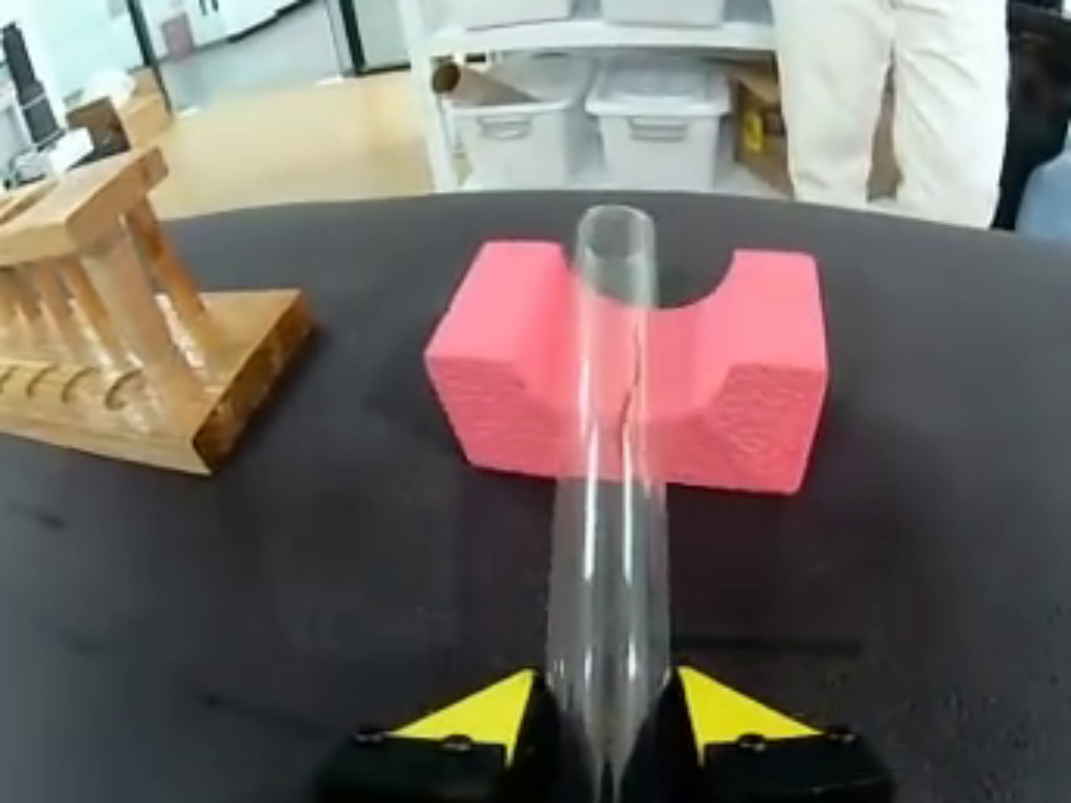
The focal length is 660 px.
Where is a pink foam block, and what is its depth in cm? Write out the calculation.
Pixel: (745, 375)
Opposite edges: (428, 348), (825, 376)
Size in pixels = √((825 - 428)² + (376 - 348)²) = 398 px
Real size ≈ 8.2 cm
Distance = focal length · real size / size in pixels = 660 · 8.2 / 398 = 13.6 cm
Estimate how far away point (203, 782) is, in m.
0.103
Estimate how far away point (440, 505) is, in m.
0.151
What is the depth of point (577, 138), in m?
1.385
